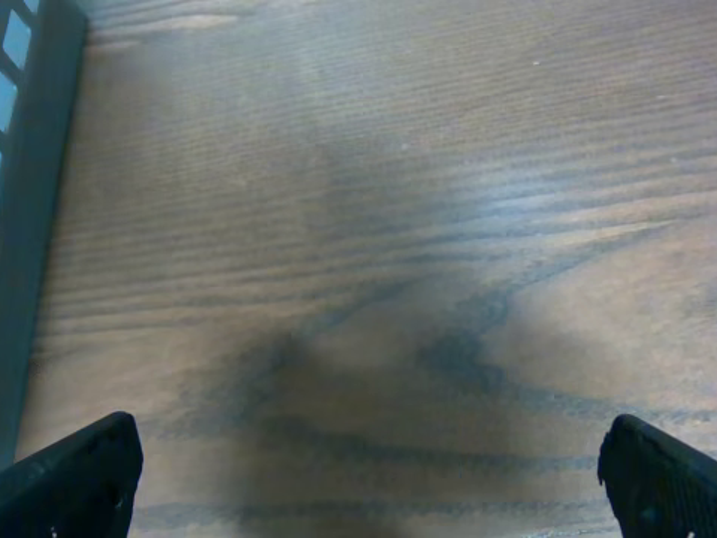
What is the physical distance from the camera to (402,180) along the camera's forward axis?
22.1 cm

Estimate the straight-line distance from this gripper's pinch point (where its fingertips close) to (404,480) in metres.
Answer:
0.091

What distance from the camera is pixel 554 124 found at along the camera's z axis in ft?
0.723

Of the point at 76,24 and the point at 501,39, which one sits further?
the point at 76,24

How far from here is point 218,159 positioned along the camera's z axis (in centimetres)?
24.0

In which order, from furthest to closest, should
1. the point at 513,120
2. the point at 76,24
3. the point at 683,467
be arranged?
the point at 76,24
the point at 513,120
the point at 683,467

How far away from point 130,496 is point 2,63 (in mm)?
201

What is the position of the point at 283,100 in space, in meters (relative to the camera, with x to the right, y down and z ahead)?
(-0.038, -0.086, 0.249)

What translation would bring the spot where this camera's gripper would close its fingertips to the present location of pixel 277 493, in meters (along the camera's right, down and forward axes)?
(-0.030, 0.049, 0.083)

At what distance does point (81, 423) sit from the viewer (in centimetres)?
19.9

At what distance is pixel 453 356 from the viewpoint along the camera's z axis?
0.616 ft

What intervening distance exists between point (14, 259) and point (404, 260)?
0.166m

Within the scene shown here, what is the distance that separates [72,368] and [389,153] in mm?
169

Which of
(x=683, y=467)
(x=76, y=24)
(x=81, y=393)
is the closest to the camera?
(x=683, y=467)

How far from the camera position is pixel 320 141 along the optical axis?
0.236 metres

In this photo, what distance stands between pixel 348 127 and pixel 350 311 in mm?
93

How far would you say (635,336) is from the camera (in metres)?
0.180

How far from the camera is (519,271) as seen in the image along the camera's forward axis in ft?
0.646

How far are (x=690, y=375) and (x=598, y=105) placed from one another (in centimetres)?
12.4

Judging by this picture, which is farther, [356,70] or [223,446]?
[356,70]

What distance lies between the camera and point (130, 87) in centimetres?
26.8

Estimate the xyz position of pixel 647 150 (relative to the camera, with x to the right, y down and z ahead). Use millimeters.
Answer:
(126, -52, 209)

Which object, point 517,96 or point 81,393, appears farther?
point 517,96

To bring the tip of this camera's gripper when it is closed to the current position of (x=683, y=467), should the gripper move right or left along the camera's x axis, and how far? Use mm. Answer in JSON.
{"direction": "right", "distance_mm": 48}

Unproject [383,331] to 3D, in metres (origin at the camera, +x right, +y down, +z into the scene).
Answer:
(0.010, 0.025, 0.196)

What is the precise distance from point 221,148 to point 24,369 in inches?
5.20

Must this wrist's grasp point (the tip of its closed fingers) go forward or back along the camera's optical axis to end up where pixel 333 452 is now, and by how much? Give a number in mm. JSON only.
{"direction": "forward", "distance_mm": 86}
